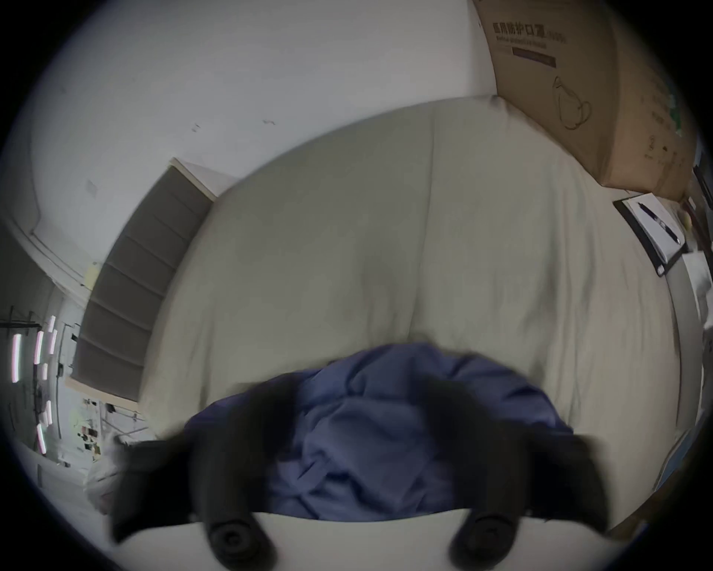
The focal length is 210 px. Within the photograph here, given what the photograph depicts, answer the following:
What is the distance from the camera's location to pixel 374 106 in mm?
621

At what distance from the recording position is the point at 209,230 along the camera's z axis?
2.454 feet

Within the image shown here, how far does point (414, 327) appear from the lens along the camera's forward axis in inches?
9.26

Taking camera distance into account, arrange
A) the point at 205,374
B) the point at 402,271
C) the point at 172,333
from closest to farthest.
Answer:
the point at 402,271 → the point at 205,374 → the point at 172,333

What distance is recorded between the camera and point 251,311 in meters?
0.372

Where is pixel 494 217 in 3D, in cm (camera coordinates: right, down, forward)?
(19.5, -9.6, 24.7)

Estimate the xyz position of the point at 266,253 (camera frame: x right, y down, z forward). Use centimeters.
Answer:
(-19.4, -7.0, 43.1)

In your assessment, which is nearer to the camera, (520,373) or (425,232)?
(520,373)

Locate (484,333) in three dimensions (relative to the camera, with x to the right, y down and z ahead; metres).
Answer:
(0.139, 0.051, 0.197)

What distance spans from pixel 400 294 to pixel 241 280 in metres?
0.362

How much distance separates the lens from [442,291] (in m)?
0.239

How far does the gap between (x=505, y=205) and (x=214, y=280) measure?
674mm

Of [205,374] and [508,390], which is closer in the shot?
[508,390]

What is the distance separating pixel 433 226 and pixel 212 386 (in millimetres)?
499

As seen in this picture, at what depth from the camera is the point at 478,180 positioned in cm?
28.4

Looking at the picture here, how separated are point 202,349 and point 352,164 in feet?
1.861

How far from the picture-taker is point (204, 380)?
1.158 ft

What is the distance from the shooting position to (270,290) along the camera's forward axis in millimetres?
371

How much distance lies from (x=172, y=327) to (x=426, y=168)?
881 millimetres

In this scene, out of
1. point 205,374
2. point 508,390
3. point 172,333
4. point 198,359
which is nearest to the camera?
point 508,390

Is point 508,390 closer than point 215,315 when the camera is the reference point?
Yes

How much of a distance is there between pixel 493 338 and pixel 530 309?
57mm

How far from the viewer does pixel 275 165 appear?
0.719 meters
